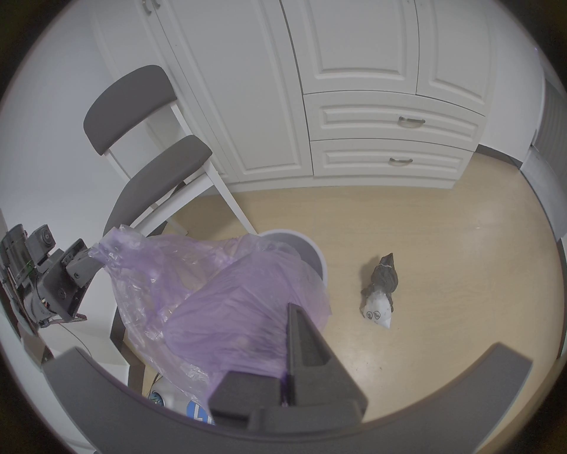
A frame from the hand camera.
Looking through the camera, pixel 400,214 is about 574 millimetres away.
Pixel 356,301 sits 446 millimetres from the camera.
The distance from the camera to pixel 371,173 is 629 millimetres.
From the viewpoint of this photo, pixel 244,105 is 464 millimetres away.
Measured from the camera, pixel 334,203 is 691 millimetres away.
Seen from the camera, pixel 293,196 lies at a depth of 777 millimetres.
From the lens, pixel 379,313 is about 348 millimetres away.
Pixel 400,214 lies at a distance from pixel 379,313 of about 447 millimetres.
